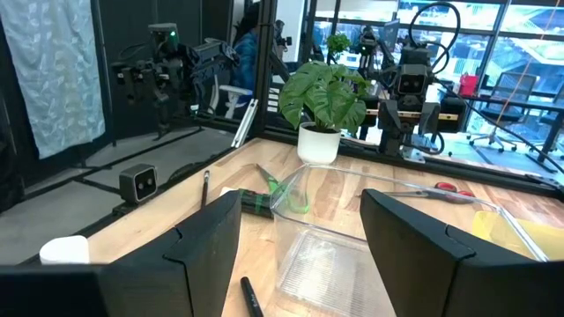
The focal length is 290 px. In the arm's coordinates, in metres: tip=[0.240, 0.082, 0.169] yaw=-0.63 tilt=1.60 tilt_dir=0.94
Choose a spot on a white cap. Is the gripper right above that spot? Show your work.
White cap: pixel (65, 250)
Spot straight below the gripper: below the picture
Gap right in the picture ≈ -0.152 m
Gap up in the picture ≈ 0.066 m
Picture right, in the arm's axes = (cos(yaw), sin(yaw)) = (cos(-0.63), sin(-0.63)) = (0.808, -0.589)
Picture up, in the arm's axes = (-sin(yaw), cos(yaw)) = (0.589, 0.808)
Move = gap right × picture right + gap up × picture up = -0.152 × (0.808, -0.589) + 0.066 × (0.589, 0.808) = (-0.084, 0.143) m
Goal = tip + move = (0.240, 0.082) + (-0.084, 0.143) = (0.156, 0.225) m
Distance to move = √((-0.084)² + 0.143²) = 0.166 m
Lined up (within 0.02 m)? 0.166 ≥ 0.02, so no
